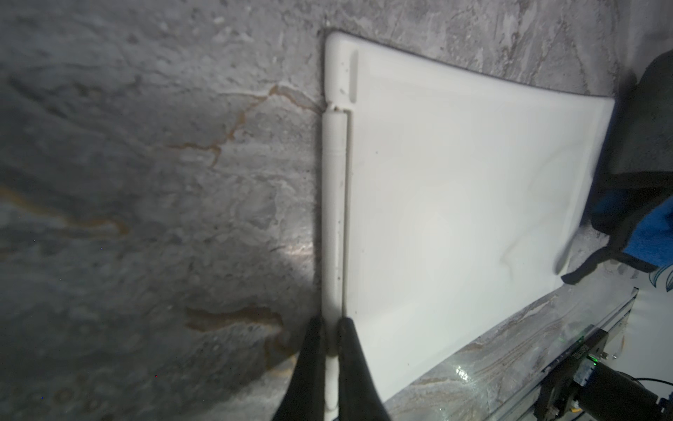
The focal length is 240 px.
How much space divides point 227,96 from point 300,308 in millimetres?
69

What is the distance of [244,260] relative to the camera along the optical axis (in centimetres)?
7.3

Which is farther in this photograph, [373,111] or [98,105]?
[373,111]

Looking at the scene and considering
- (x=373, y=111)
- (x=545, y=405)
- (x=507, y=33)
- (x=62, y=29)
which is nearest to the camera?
(x=62, y=29)

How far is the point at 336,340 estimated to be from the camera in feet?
0.303

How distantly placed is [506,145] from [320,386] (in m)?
0.133

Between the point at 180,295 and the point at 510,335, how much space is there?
234mm

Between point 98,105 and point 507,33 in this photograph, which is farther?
point 507,33

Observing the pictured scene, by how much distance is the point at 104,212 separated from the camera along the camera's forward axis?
5.5cm

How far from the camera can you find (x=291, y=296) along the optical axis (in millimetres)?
83

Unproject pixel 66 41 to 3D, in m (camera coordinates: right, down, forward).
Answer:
(-0.053, -0.030, 0.046)

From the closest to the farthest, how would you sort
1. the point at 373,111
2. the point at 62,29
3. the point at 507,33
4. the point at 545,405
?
the point at 62,29 → the point at 373,111 → the point at 507,33 → the point at 545,405

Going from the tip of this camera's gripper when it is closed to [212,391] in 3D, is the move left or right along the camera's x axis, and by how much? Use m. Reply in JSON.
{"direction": "left", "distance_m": 0.040}

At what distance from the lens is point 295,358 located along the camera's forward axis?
90 mm

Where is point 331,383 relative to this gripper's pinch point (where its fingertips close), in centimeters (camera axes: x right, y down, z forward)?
(-0.1, 1.9, 0.0)

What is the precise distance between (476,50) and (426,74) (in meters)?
0.032

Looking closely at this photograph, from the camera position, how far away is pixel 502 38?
0.347ft

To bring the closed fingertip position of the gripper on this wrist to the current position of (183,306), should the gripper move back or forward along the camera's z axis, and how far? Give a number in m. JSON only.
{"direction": "back", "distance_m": 0.028}

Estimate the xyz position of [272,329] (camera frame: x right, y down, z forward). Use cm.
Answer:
(-2.1, 4.2, 8.3)

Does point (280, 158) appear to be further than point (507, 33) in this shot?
No

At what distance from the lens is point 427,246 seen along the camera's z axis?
0.108 metres

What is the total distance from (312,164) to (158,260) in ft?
0.162

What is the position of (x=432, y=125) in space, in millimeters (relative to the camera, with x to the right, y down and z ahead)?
(40, -28, 94)

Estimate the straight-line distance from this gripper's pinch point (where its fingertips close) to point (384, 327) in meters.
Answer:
0.028

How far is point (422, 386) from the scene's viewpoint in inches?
5.43

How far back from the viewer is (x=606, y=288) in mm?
309

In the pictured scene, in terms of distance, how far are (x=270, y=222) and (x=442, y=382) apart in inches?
6.05
